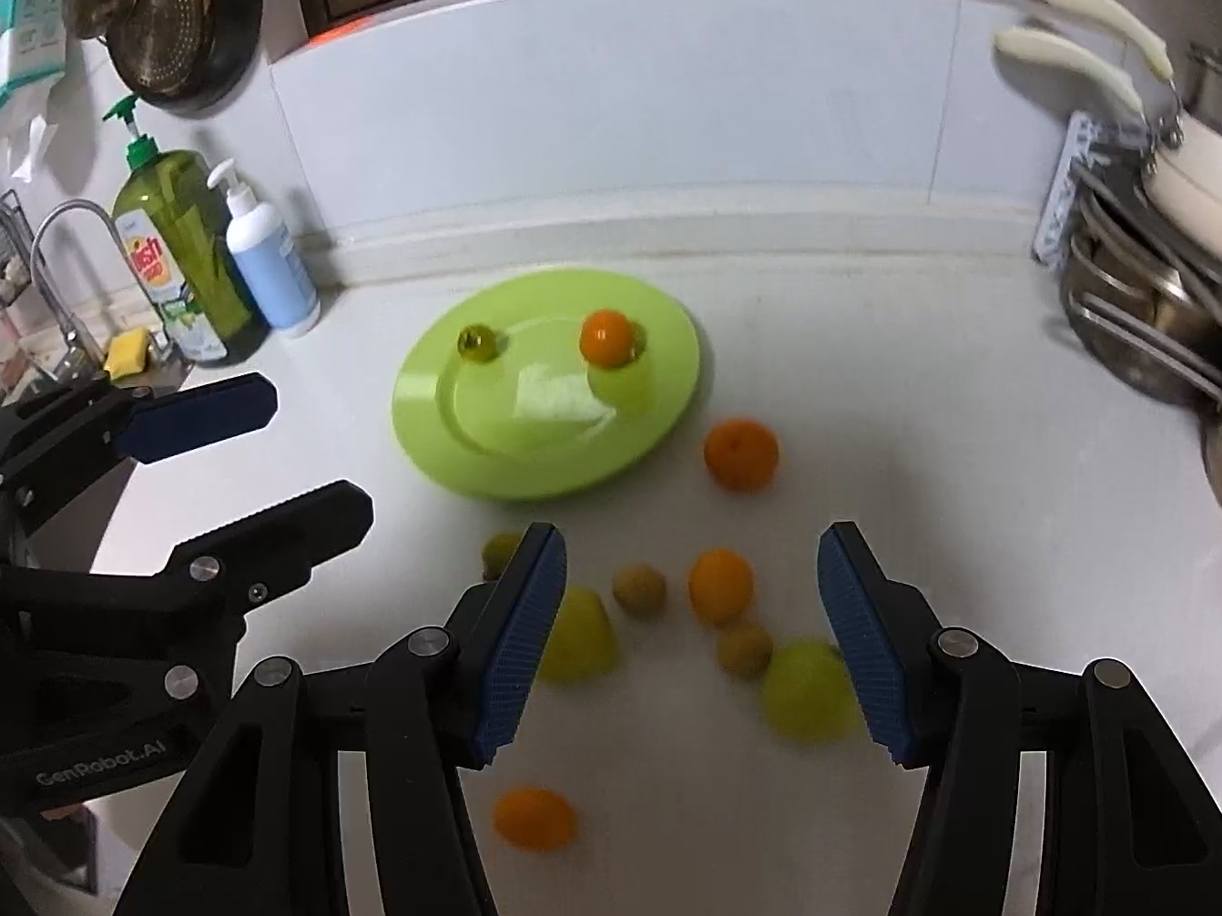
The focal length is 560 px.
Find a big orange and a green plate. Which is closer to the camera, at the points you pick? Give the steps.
Big orange: pixel (742, 455), depth ≈ 30.4 cm
Green plate: pixel (464, 430), depth ≈ 35.6 cm
Comparison: 30.4 < 35.6
Closer: big orange
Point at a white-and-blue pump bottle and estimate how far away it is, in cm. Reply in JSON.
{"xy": [270, 265], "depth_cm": 39.2}
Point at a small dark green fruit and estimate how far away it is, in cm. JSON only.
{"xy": [475, 341], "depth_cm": 39.2}
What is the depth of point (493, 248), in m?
0.483
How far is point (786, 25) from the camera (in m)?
0.359
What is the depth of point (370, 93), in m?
0.375
